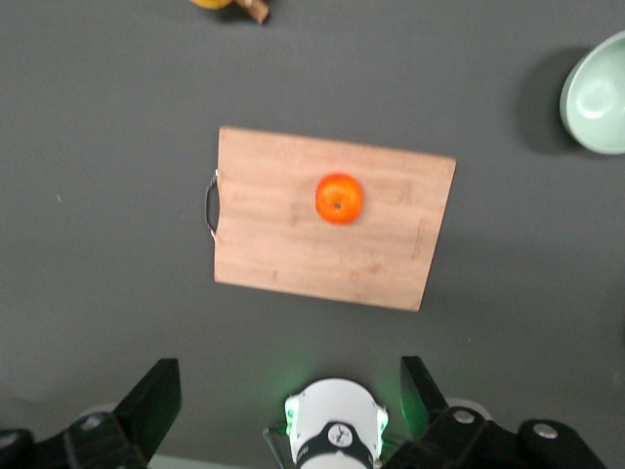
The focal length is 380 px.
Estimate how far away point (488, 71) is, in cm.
49.1
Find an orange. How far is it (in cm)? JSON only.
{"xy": [339, 192], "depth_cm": 48.9}
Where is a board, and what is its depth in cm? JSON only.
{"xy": [274, 243], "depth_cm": 57.8}
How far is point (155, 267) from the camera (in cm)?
61.7
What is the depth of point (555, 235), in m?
0.556
